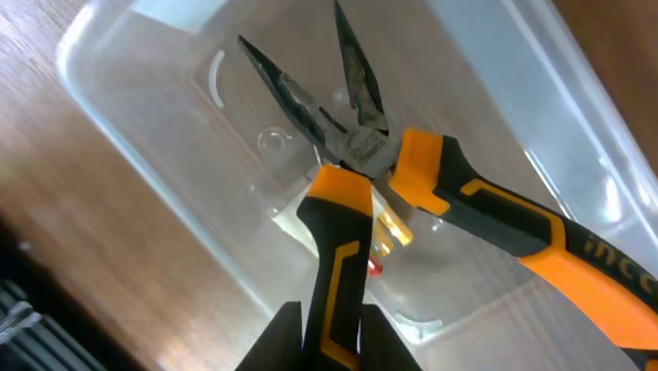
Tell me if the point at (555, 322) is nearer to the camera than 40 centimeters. Yep
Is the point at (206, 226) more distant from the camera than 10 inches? Nope
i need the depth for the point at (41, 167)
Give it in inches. 11.5 inches
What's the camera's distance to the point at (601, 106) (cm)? 24.0 centimeters
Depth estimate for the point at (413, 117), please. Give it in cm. 25.4 centimeters
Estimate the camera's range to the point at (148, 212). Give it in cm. 29.5 centimeters
